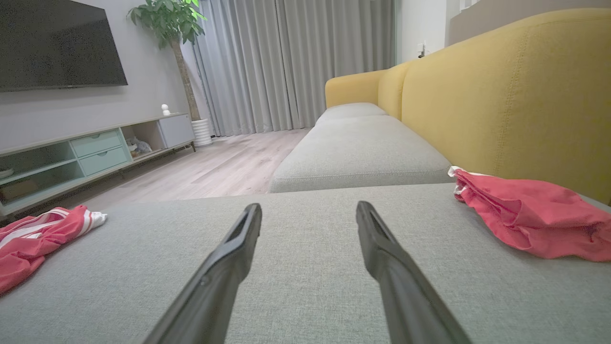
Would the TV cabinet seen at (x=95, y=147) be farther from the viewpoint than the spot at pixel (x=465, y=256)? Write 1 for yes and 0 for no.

1

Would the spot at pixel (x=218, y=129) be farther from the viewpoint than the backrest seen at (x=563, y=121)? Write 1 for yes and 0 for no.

1

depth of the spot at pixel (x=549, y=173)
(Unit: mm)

518 mm

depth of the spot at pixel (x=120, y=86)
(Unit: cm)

246.9 cm

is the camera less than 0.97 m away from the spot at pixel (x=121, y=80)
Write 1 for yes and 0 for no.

0

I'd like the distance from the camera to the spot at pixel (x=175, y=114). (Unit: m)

2.755 m

